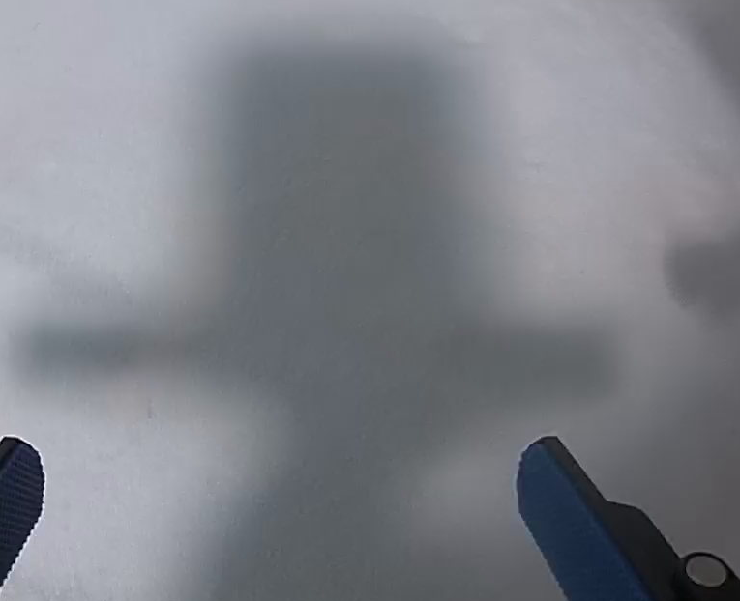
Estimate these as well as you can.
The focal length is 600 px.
> I want the one farther from the camera, point <30, 506> or point <89, 244>.
point <89, 244>
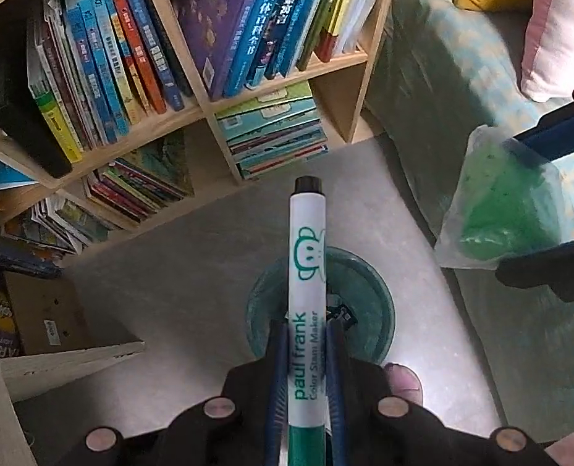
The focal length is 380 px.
> I want the one farther from the camera, point <310, 11> or point <133, 110>.
point <133, 110>
